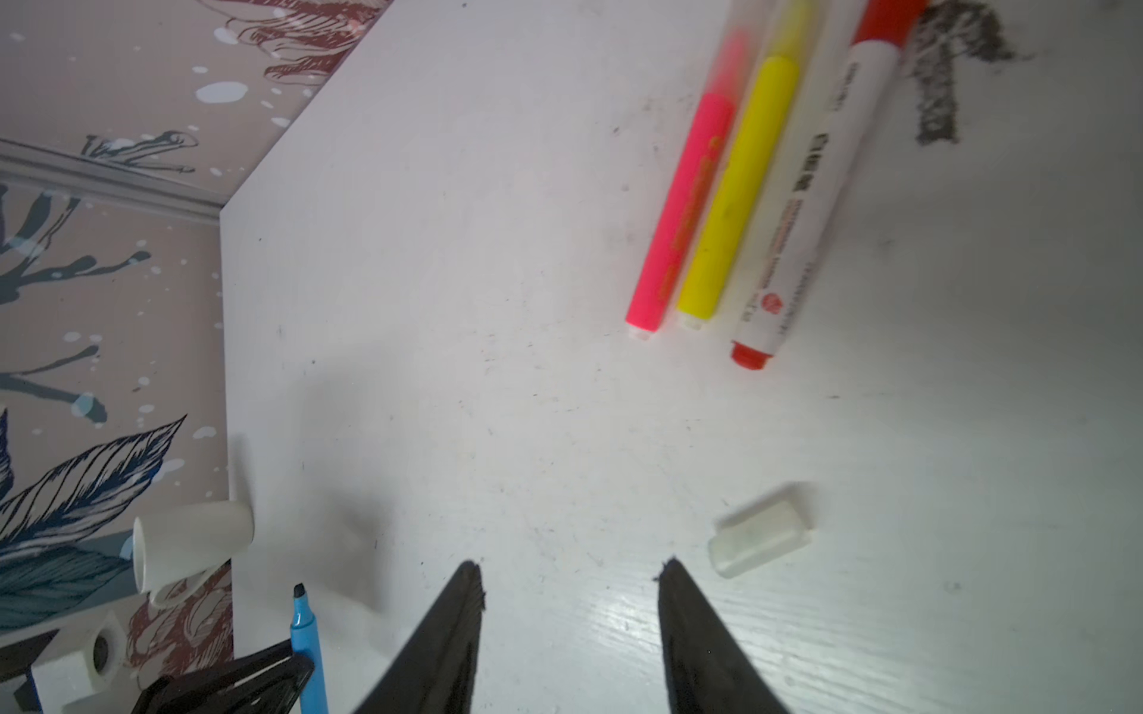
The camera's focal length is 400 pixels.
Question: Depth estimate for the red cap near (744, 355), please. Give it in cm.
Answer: roughly 15.4cm

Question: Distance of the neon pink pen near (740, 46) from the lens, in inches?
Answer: roughly 6.5in

